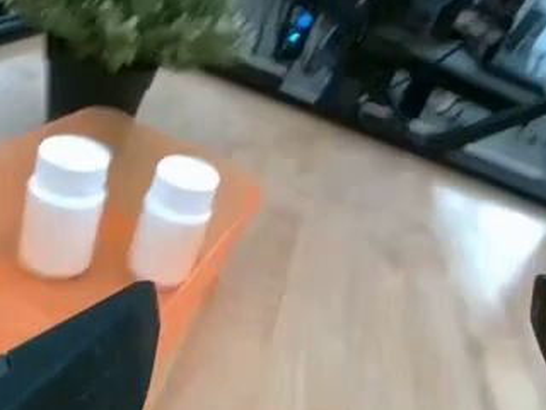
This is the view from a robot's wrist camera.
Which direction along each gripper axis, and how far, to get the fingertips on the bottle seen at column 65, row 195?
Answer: You'd move 5.1 inches left, 1.6 inches down and 6.9 inches forward.
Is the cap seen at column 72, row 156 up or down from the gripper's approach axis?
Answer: In the gripper frame, pointing straight at the cap seen at column 72, row 156 requires the gripper to move down.
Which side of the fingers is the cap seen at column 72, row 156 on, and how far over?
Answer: About 4.9 inches left.
